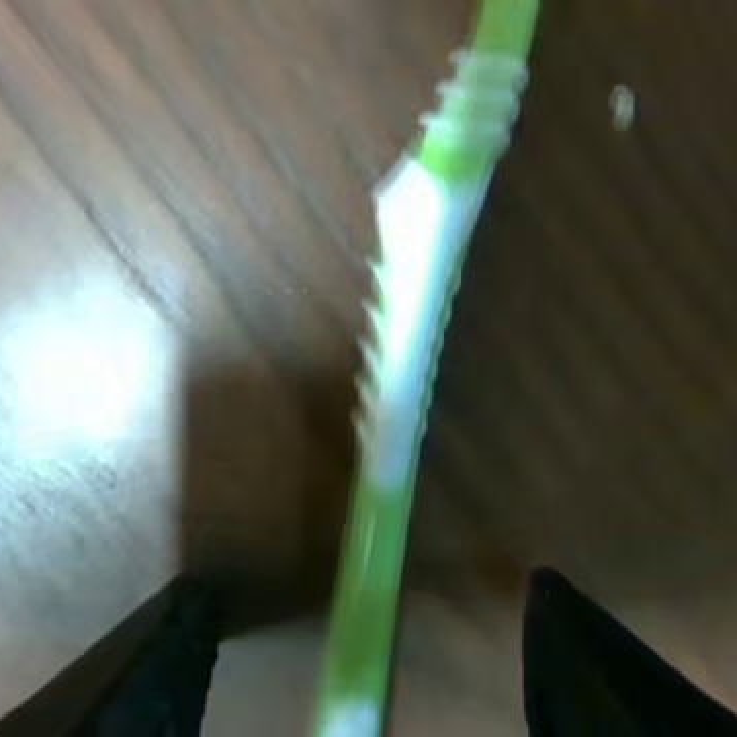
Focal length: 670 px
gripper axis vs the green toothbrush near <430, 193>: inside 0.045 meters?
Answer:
no
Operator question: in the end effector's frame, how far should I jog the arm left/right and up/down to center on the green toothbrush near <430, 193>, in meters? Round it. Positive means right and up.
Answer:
0.01, 0.06
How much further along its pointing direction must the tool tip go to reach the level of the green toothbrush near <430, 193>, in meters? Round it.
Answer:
0.01
